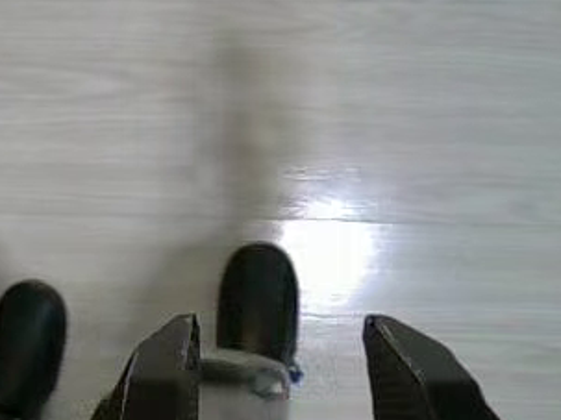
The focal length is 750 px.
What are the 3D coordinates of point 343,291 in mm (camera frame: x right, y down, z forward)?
(55, 73, 673)

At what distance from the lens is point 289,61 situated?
66.1 cm

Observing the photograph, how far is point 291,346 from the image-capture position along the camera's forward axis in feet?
2.06

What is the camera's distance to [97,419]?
0.08m

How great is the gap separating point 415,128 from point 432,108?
0.02m

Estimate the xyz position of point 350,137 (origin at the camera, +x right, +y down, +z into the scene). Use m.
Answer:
(0.061, -0.063, 0.670)

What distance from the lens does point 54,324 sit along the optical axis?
0.66m

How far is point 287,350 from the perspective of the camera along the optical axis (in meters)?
0.62

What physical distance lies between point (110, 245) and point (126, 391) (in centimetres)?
60.3

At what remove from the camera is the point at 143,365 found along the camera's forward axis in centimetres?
8.9

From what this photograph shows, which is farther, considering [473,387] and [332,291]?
[332,291]

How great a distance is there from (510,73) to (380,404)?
0.61m

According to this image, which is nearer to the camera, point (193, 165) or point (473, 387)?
point (473, 387)

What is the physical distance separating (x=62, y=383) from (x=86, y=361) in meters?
0.03

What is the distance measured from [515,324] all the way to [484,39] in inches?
9.87

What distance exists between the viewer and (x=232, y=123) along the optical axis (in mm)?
664

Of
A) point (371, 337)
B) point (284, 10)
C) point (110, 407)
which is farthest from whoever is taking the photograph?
point (284, 10)

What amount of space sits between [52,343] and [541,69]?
490 millimetres

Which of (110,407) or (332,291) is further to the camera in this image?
(332,291)

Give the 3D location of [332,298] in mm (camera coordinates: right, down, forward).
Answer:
(46, 80, 673)

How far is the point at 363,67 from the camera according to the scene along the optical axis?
0.66 metres

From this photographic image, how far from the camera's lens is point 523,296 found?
2.241 feet

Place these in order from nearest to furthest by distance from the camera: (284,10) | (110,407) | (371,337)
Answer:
(110,407), (371,337), (284,10)
